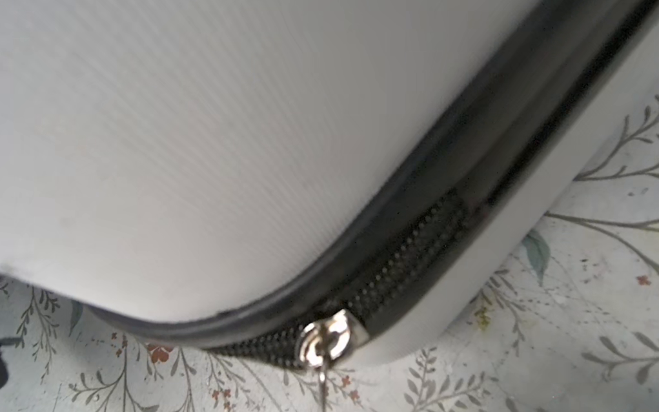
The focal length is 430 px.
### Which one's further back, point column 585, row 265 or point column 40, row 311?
Between point column 585, row 265 and point column 40, row 311, the one lying at greater depth is point column 40, row 311.

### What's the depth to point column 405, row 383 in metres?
The distance from the camera to point column 405, row 383 is 0.175 m.

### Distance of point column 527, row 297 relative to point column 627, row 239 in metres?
distance from point column 627, row 239 to point column 527, row 297 is roughly 0.043 m

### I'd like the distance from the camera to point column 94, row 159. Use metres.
Seen from the camera, point column 94, row 159 lies at a depth of 0.051 m.

